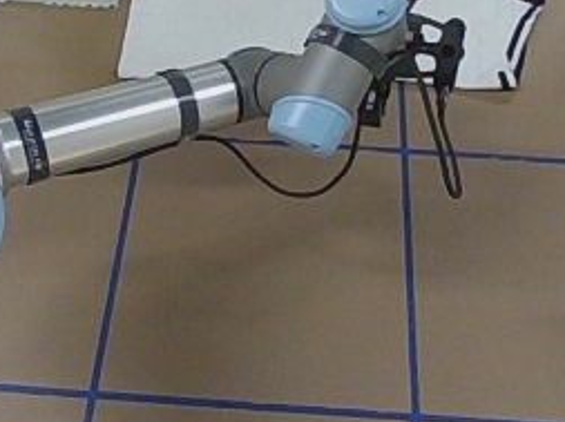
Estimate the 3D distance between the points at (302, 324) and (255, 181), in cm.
22.8
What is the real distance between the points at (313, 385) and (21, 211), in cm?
48.0
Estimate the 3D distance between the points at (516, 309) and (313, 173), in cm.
33.9
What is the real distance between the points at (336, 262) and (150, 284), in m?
0.253
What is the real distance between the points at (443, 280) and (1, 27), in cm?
82.4
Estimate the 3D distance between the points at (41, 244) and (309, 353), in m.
0.399
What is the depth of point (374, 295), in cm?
109.8
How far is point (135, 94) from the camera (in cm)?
84.7
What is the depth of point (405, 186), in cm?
120.0
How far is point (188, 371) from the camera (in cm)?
103.8
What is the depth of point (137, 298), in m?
1.097
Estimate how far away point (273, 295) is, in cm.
109.6
